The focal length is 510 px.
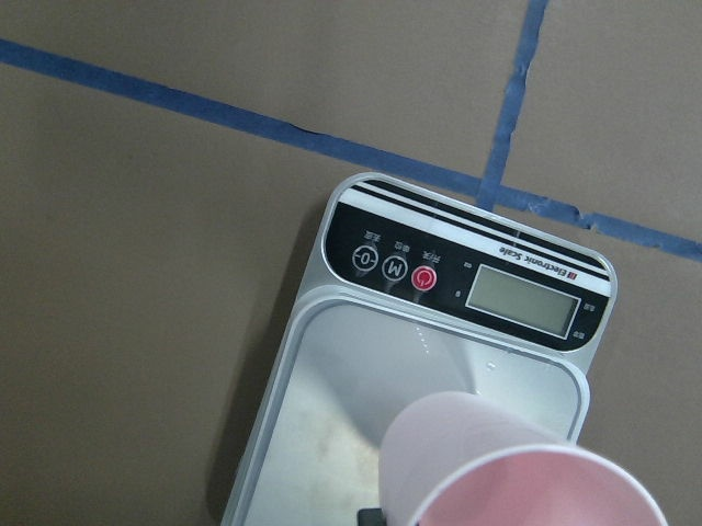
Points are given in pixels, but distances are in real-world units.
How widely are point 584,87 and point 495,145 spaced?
5.3 cm

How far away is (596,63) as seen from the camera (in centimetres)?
25.2

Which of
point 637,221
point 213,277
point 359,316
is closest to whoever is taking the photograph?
point 359,316

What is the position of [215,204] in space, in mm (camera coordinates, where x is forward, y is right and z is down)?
(241, -64, -29)

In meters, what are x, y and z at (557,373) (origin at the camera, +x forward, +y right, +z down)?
(0.238, 0.096, 0.050)

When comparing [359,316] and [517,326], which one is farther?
[517,326]

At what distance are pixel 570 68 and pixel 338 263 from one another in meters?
0.15

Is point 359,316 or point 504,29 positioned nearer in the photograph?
point 359,316

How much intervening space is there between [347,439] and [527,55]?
0.664ft

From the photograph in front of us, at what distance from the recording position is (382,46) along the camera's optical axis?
9.46 inches

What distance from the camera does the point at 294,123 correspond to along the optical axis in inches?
9.46

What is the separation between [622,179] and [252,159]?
187mm

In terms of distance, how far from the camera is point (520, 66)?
0.25m

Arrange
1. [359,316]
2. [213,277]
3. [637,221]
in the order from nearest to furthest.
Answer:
[359,316] → [213,277] → [637,221]

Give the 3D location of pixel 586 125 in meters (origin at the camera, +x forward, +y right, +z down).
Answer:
(0.256, 0.118, -0.071)

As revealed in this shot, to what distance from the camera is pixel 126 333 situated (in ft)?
0.80

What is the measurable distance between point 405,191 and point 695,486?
24.3 centimetres

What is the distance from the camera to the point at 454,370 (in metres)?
0.23

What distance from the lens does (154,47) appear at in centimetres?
22.9

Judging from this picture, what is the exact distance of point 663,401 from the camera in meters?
0.28

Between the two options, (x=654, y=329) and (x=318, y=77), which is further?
(x=654, y=329)

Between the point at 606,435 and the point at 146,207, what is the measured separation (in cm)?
26.7

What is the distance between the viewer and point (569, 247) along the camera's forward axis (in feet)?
0.81
